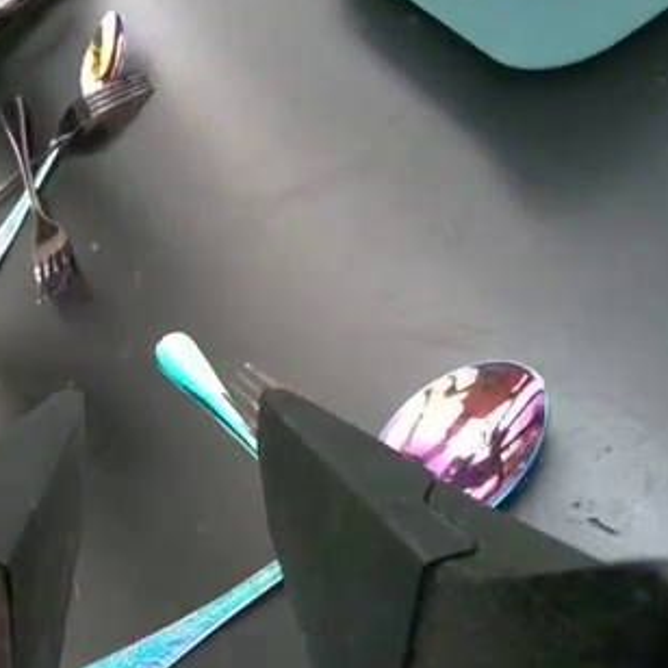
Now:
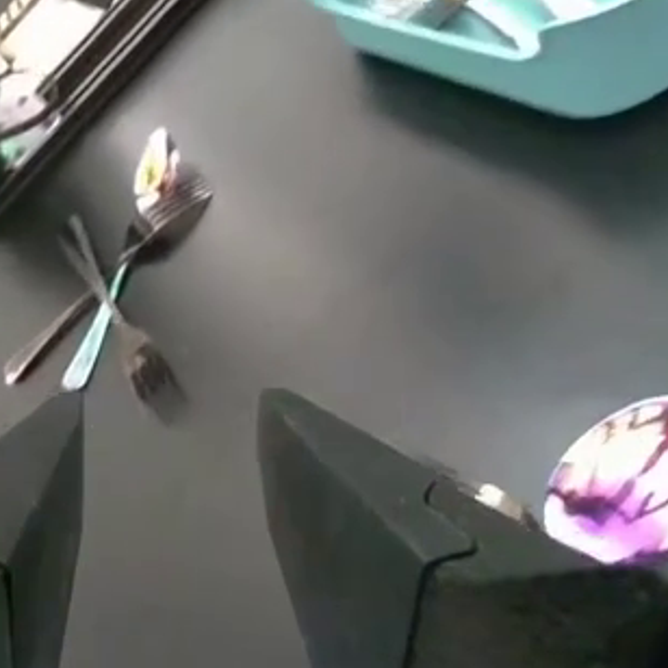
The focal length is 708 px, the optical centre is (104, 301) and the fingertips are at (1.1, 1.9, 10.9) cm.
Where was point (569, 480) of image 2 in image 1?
[390, 436]
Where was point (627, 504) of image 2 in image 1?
[435, 465]
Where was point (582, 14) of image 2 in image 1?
out of view
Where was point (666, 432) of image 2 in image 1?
[469, 404]
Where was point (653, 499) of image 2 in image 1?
[457, 464]
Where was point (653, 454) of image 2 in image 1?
[456, 423]
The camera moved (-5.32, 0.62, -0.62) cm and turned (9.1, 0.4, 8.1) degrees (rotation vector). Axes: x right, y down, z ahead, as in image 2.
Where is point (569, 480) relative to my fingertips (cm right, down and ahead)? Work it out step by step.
Match in image 1: (390, 436)
Lens distortion: small
Corrected for the turn = (390, 436) rotated by (-9.1, -0.4, -8.1) degrees = (420, 512)
Shift in x = 420 - 569 = -149 px
Pixels from centre = 420 - 104 = 316 px
Depth = (focal length * move right - pixels from centre * move ahead) / shift = (708 * (-5.32) - 316 * (-0.62)) / (-149) = (-3766.56 - (-195.92)) / (-149) = -3570.64 / (-149) = 24.0 cm
Right of the camera = (x - centre x) * depth / focal length = (569 - 104) * 24.0 / 708 = 15.8 cm
Down from the camera = (y - centre y) * depth / focal length = (480 - 301) * 24.0 / 708 = 6.1 cm
Offset = (right, down, depth) - fingertips = (15.8, 6.1, 24.0) - (1.1, 1.9, 10.9) = (14.7, 4.2, 13.1) cm
Between the fingers? no
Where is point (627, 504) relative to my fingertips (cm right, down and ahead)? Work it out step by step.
Match in image 1: (435, 465)
Lens distortion: small
Corrected for the turn = (435, 465) rotated by (-9.1, -0.4, -8.1) degrees = (473, 537)
Shift in x = 473 - 627 = -154 px
Pixels from centre = 473 - 104 = 369 px
Depth = (focal length * move right - pixels from centre * move ahead) / shift = (708 * (-5.32) - 369 * (-0.62)) / (-154) = (-3766.56 - (-228.78)) / (-154) = -3537.78 / (-154) = 23.0 cm
Right of the camera: about 17.2 cm
Down from the camera: about 6.7 cm
Offset = (right, down, depth) - fingertips = (17.2, 6.7, 23.0) - (1.1, 1.9, 10.9) = (16.1, 4.8, 12.1) cm
Between the fingers? no
